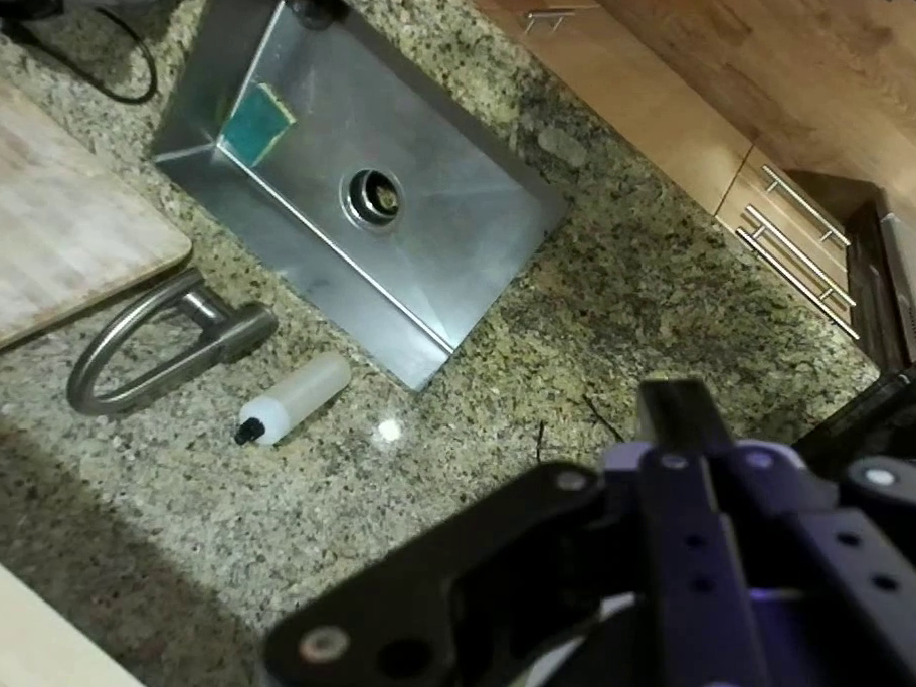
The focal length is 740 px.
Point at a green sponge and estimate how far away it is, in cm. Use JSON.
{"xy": [261, 119], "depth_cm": 112.2}
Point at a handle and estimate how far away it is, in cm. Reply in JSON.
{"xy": [748, 237], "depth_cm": 90.0}
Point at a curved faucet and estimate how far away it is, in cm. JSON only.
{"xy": [234, 328], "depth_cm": 104.7}
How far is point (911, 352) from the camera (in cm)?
82.9
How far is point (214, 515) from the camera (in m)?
0.916
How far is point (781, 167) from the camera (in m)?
1.573
